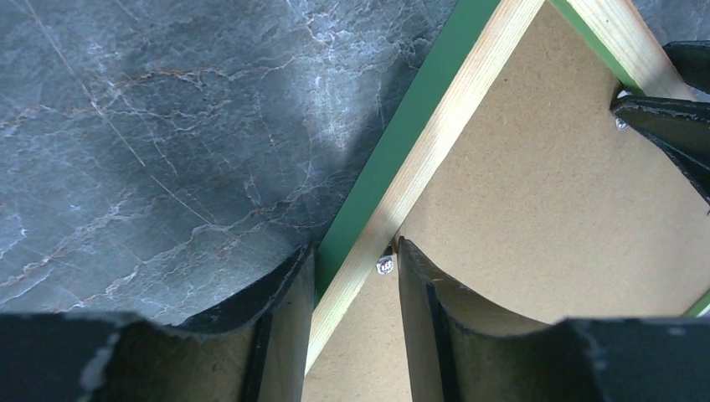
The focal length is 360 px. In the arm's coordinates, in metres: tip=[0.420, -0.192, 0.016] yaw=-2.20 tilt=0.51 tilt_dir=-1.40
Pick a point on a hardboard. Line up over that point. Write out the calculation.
Hardboard: pixel (558, 217)
Where the gripper would land: (356, 247)
Offset right in the image ≈ 0.117 m
Offset up in the image ≈ -0.013 m, after correcting for the viewing angle (in raw pixels, the point is above the landing spot)
Image right, in the arm's axes = (cos(yaw), sin(yaw)) = (cos(-2.20), sin(-2.20)) = (-0.589, -0.808)
Image up, in the arm's axes = (-sin(yaw), cos(yaw)) = (0.808, -0.589)
Move = offset right × image right + offset up × image up = 0.117 × (-0.589, -0.808) + (-0.013) × (0.808, -0.589) = (-0.079, -0.087) m
Target = tip + move = (0.420, -0.192) + (-0.079, -0.087) = (0.341, -0.279) m
Distance to move = √((-0.079)² + (-0.087)²) = 0.118 m
Lined up to begin with (within 0.02 m)? 0.118 ≥ 0.02, so no
